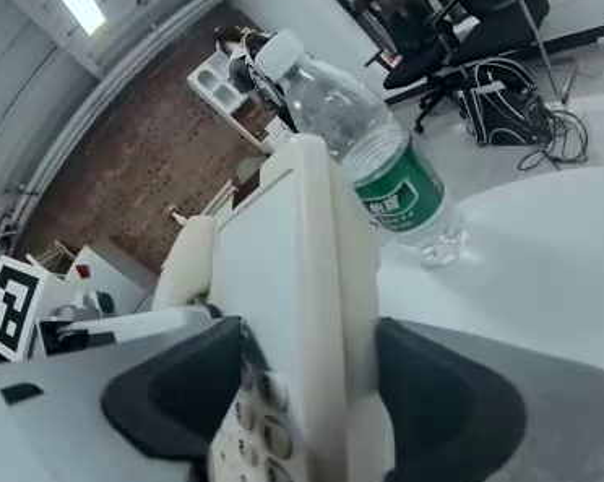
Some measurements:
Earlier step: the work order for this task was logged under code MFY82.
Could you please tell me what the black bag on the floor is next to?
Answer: Some black cables
Depth to the point at (484,47), please. Answer in a sentence.
Answer: From the lens, the point at (484,47) is about 2.4 ft away.
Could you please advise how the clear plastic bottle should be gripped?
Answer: Gently, without squeezing it
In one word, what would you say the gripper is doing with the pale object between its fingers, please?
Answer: Holding
What is the distance between the camera and the green label at (380,182)? Answer in a sentence.
Answer: The green label at (380,182) lies at roughly 0.5 ft from the camera.
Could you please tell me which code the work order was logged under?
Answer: The work order was logged under code MFY82.
Estimate depth: the point at (142,304). Answer in a sentence.
Answer: The point at (142,304) sits 7.8 ft from the camera.
